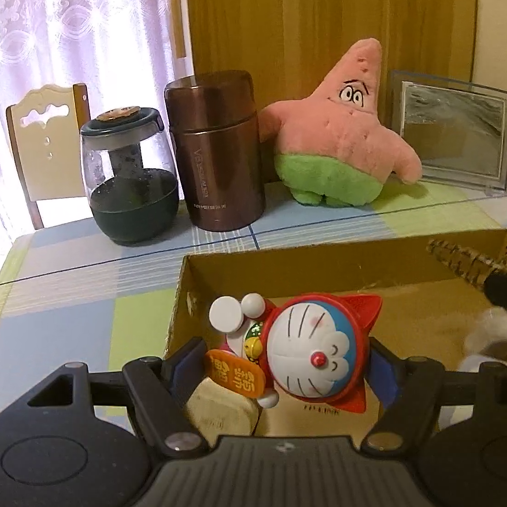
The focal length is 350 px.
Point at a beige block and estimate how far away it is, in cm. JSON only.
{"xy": [225, 409], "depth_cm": 21.0}
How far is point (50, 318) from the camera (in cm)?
31.7
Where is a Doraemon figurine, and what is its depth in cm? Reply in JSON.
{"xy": [317, 349], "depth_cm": 11.7}
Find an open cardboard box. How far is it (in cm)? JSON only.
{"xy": [248, 268], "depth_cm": 31.4}
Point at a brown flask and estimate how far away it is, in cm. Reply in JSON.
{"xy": [221, 151], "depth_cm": 38.4}
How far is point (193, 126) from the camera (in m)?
0.363
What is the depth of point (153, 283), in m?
0.366
